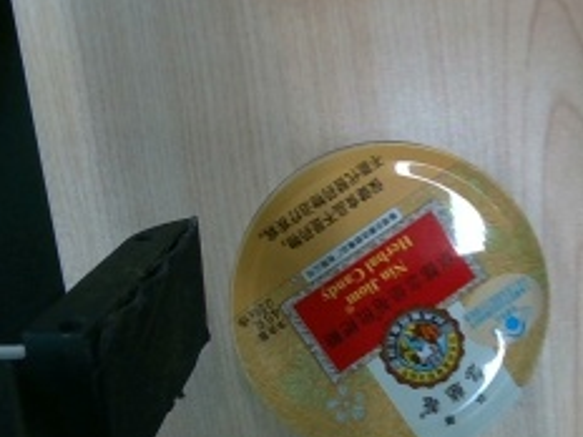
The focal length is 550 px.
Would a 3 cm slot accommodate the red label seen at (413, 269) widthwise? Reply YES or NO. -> YES
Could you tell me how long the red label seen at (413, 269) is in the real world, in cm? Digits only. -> 3.6
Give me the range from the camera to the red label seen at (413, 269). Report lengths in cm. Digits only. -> 12.0
